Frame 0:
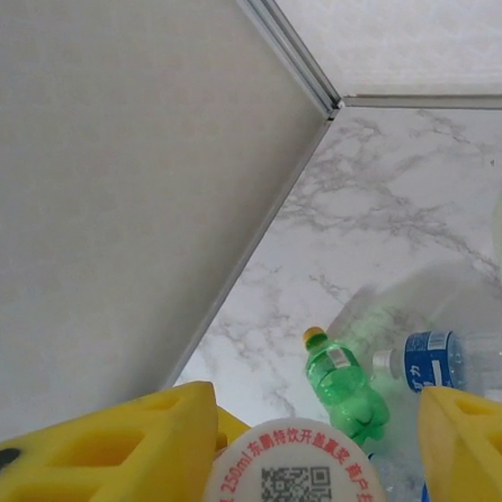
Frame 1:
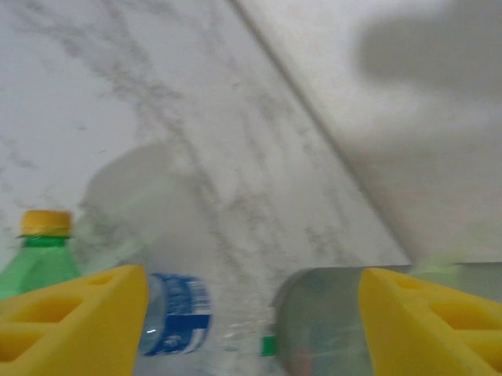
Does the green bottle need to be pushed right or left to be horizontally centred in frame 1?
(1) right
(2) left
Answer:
1
